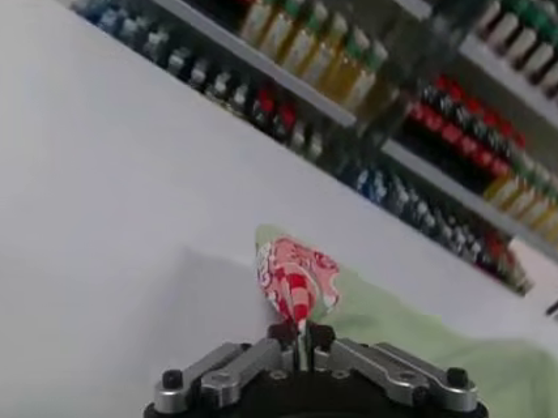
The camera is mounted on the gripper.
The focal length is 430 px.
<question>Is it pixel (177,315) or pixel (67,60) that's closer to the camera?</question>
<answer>pixel (177,315)</answer>
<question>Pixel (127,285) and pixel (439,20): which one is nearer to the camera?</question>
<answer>pixel (127,285)</answer>
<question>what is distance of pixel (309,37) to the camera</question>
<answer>~124.6 centimeters</answer>
